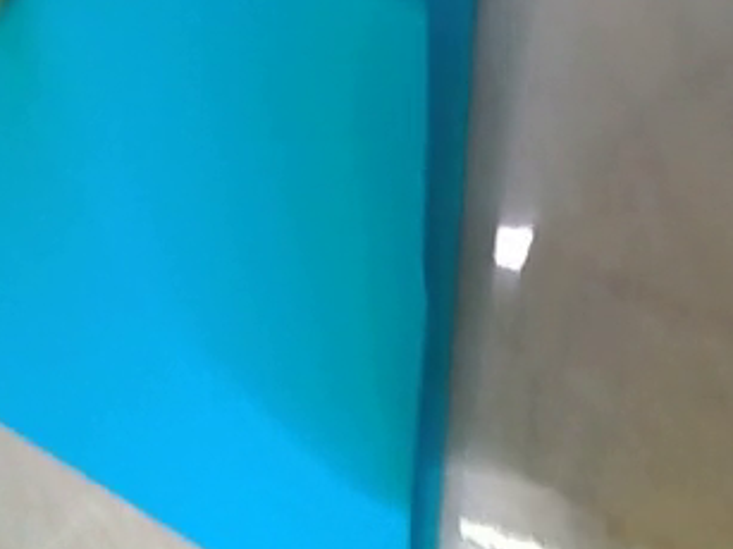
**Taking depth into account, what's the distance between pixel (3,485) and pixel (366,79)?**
13.3 cm

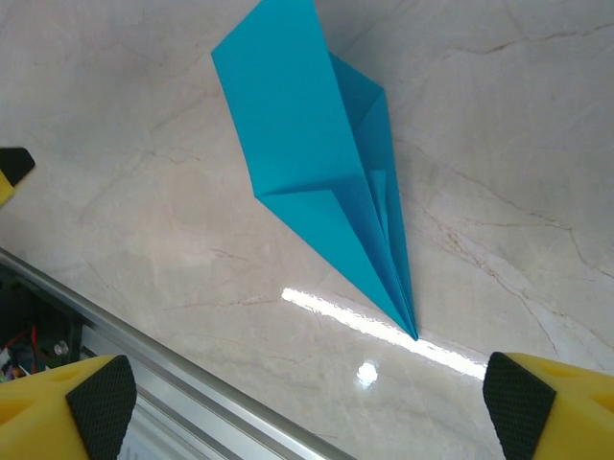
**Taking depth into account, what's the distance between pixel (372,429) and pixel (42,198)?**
39.0 cm

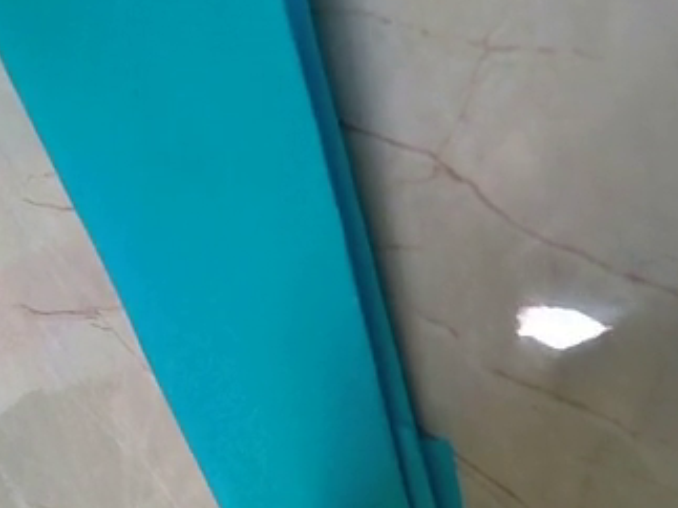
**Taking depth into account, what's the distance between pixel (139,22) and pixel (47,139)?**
2.9 cm

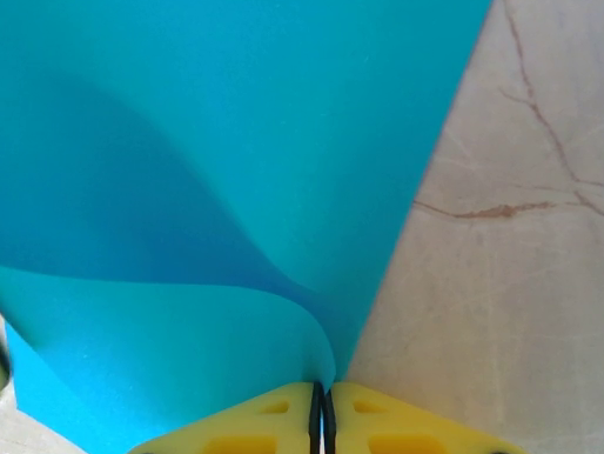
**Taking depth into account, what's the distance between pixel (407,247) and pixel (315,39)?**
3.5 cm

